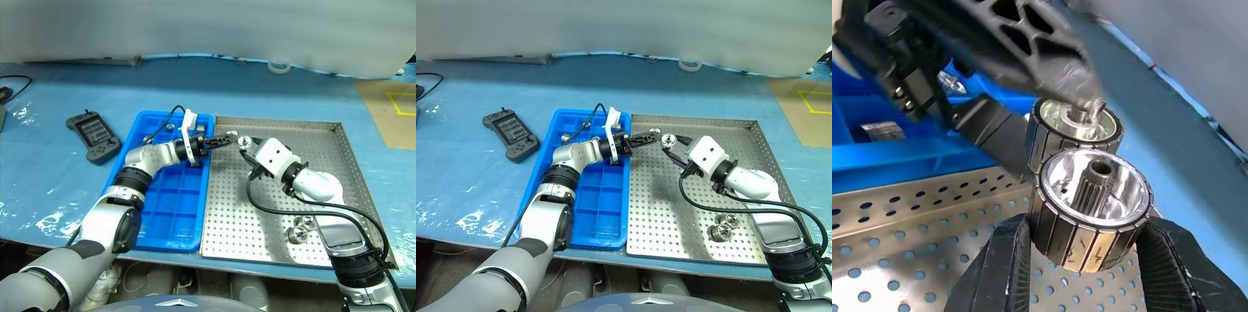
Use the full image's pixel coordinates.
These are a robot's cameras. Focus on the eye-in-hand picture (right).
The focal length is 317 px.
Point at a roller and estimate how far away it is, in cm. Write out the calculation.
Position in the image: (1090, 210)
Edges: (1053, 261), (1116, 155)
Size in the image = √((1116 - 1053)² + (261 - 155)²) = 123 px
Physical size ≈ 3.6 cm
Depth = focal length · physical size / size in the image = 317 · 3.6 / 123 = 9.3 cm
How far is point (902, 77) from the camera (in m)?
0.116
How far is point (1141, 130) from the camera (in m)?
0.426
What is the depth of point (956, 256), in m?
0.203
